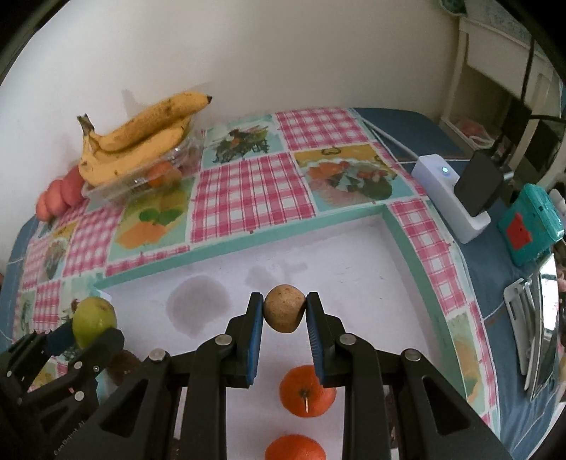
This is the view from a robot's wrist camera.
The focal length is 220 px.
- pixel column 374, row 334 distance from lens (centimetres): 13.7
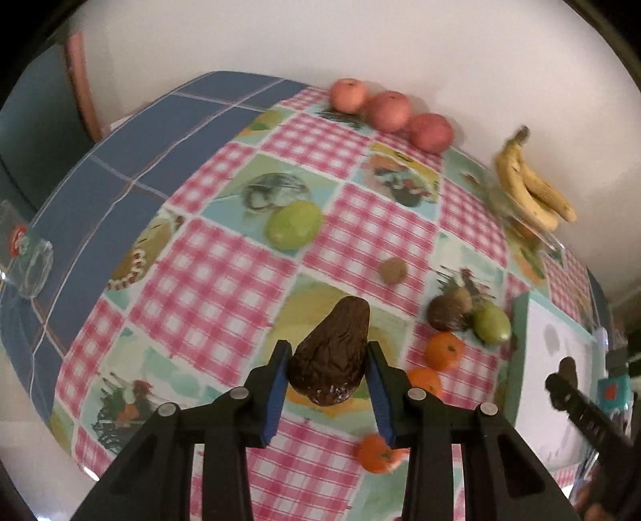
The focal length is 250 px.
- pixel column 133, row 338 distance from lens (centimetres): 15.9
